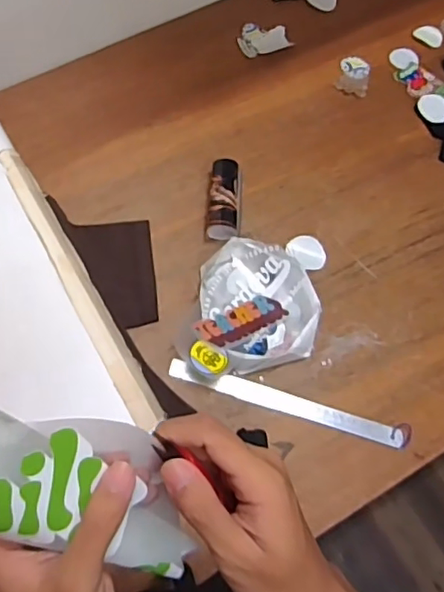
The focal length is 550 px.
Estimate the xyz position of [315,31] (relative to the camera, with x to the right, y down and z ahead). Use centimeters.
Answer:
(18.4, -54.1, 110.7)

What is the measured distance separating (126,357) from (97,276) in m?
0.212

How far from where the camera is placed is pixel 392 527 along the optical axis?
5.104ft

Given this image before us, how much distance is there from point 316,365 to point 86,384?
1.235 ft

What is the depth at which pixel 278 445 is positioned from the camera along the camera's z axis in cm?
81.3

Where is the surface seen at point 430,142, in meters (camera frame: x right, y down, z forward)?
(0.366, -0.283, 1.037)

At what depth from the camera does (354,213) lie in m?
0.971

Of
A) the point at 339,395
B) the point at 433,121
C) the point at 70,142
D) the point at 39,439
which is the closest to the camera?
the point at 39,439

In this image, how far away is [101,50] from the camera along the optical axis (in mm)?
1069

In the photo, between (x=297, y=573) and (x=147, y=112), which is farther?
(x=147, y=112)

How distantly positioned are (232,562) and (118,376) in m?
0.376

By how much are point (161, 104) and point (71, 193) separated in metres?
0.249

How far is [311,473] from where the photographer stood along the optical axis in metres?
0.832

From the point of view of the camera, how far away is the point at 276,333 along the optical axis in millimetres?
869

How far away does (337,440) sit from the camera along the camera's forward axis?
83.4 cm

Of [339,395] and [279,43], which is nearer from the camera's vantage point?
[339,395]

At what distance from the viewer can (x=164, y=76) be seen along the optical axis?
1.021 metres

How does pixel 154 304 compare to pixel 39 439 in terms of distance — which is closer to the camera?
pixel 39 439

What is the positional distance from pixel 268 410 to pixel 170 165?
0.436 metres

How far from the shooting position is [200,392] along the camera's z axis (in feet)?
2.723

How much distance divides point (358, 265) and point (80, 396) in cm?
51.4

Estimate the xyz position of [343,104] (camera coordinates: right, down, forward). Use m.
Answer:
(0.220, -0.363, 1.043)

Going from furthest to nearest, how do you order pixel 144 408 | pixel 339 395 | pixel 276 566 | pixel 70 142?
1. pixel 70 142
2. pixel 339 395
3. pixel 144 408
4. pixel 276 566
